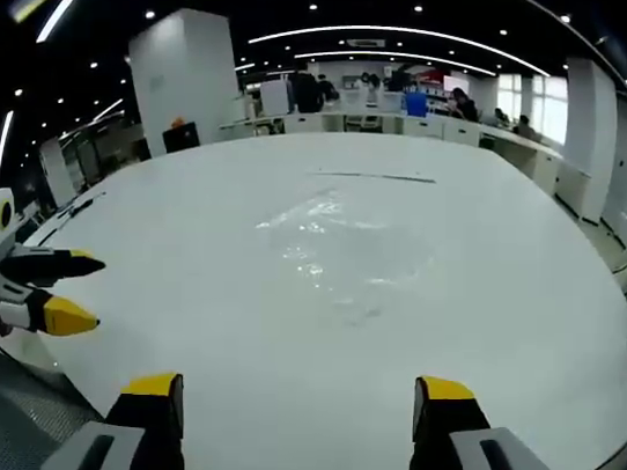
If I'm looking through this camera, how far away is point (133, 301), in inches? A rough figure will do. 10 in
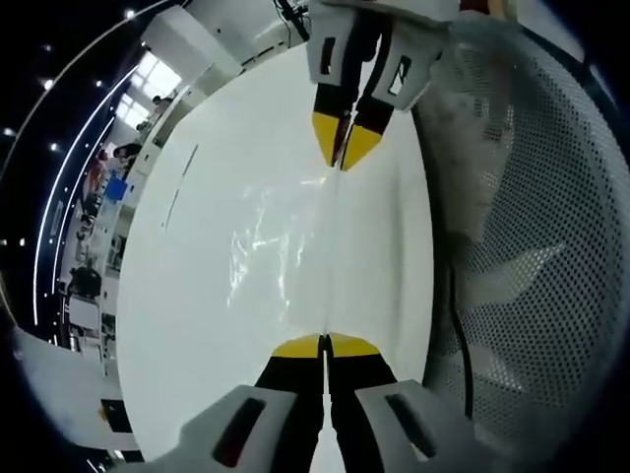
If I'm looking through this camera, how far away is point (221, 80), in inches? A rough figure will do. 116 in
